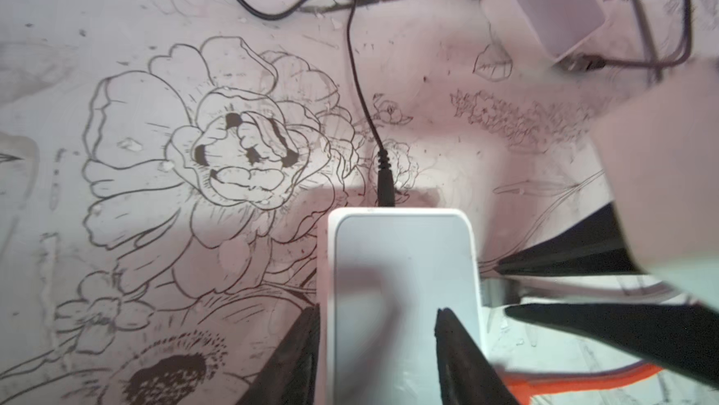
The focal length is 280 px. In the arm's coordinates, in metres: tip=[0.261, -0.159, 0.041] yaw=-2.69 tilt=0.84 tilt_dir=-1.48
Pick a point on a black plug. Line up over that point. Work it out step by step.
Black plug: at (386, 191)
Where the gripper would land: (366, 321)
Error right in the image ≈ 0.014 m
Error up in the image ≈ 0.049 m
Image right, in the arm's axes = (cos(yaw), sin(yaw)) = (cos(-2.69), sin(-2.69)) = (-0.900, -0.436)
Image up, in the arm's axes = (-sin(yaw), cos(yaw)) = (0.436, -0.900)
Move = error right × image right + error up × image up = 0.014 × (-0.900, -0.436) + 0.049 × (0.436, -0.900) = (0.009, -0.050) m
Goal = tip + move = (0.261, -0.159) + (0.009, -0.050) = (0.270, -0.209) m
Distance to move = √(0.009² + (-0.050)²) = 0.051 m
Already lined up (within 0.02 m)? 0.051 ≥ 0.02, so no
